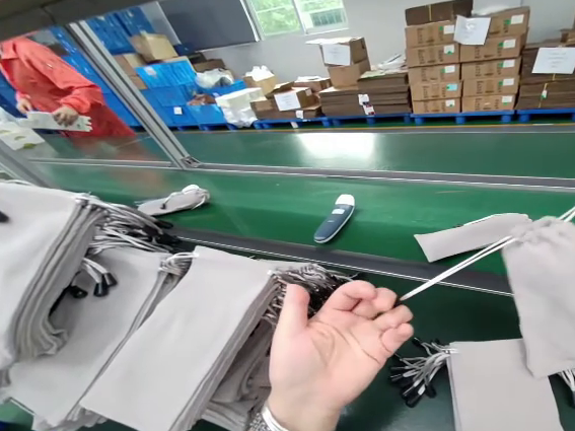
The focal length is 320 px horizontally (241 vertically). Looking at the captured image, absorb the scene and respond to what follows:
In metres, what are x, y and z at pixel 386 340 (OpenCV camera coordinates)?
(0.075, 0.132, 0.232)

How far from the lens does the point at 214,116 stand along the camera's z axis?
5.136 meters

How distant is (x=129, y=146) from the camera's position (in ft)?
7.867

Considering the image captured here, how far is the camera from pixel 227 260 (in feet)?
1.058

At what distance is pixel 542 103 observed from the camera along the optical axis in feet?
8.383

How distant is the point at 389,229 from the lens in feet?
1.833

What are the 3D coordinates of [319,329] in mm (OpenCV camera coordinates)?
(24, 120, 247)

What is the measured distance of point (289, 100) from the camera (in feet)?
13.044

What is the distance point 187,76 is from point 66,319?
220.74 inches

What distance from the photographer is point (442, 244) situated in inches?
17.12

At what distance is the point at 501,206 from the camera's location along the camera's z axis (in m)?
0.507

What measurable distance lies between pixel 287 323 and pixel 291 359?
0.114ft

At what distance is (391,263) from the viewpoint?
45.0 centimetres

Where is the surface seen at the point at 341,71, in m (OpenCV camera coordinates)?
(0.610, -2.054, 3.716)

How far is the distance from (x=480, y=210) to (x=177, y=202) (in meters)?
0.672
